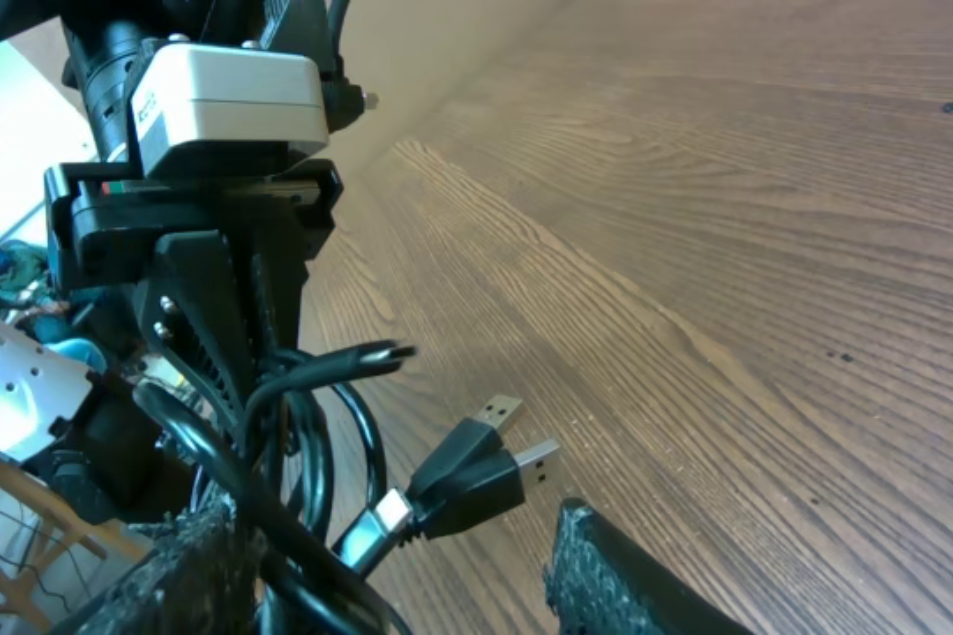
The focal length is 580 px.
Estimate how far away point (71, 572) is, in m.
1.932
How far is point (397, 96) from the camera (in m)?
0.938
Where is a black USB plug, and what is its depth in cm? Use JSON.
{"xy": [484, 487], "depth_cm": 14.6}
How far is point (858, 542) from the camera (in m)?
0.231
